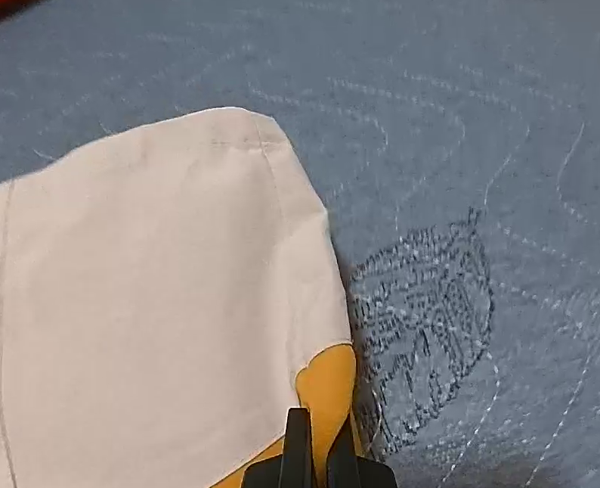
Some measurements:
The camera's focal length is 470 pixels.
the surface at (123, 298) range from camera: 0.184m.
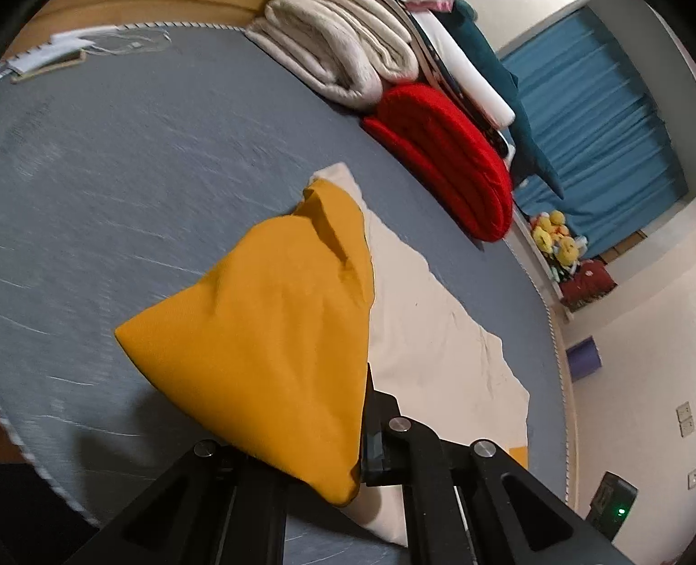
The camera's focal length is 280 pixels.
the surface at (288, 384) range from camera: 0.068m.
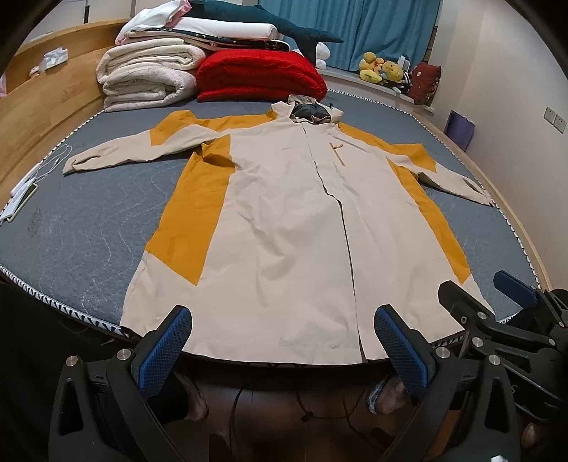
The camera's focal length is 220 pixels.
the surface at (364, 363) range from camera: 0.220m.
